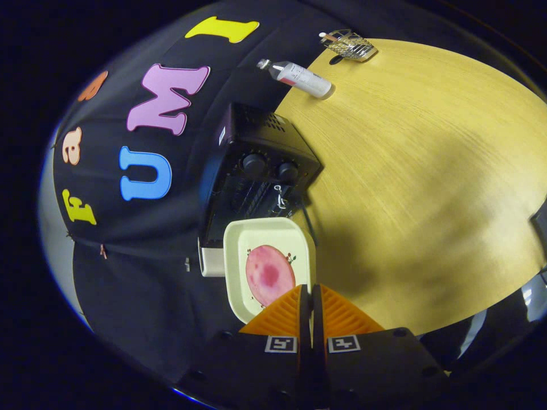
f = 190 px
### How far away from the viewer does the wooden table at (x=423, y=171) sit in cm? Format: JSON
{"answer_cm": 18.6}

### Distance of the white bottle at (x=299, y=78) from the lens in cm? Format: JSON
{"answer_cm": 31.3}

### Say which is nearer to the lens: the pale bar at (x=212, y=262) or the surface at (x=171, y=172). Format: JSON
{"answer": "pale bar at (x=212, y=262)"}

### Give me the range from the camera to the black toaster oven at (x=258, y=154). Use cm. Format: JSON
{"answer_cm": 28.2}

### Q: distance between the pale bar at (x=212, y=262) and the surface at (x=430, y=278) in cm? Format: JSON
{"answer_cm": 67.6}

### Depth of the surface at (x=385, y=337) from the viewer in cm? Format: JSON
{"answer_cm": 5.0}

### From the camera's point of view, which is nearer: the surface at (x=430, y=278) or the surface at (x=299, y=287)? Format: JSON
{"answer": "surface at (x=299, y=287)"}

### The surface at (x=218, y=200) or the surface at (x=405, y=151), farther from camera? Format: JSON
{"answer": "surface at (x=218, y=200)"}

